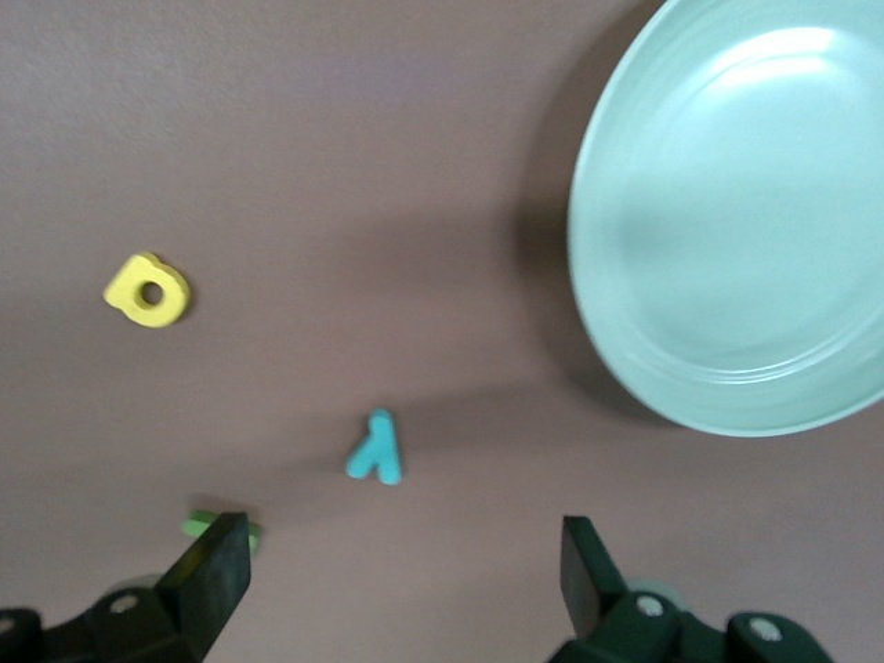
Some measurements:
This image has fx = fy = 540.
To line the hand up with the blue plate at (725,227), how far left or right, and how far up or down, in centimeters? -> 13.2 cm right / 9.7 cm up
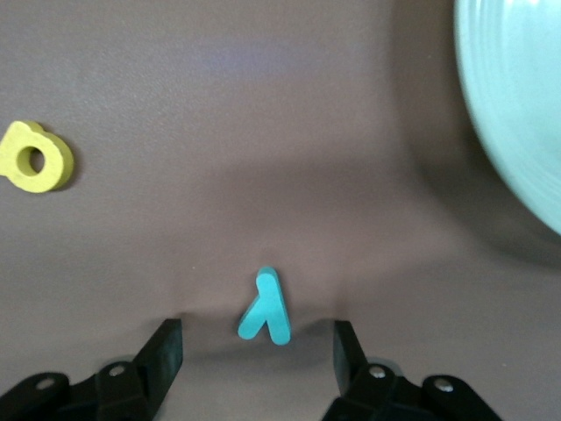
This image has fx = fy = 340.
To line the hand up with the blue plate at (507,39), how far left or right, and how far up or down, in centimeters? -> 9.4 cm right / 12.8 cm up
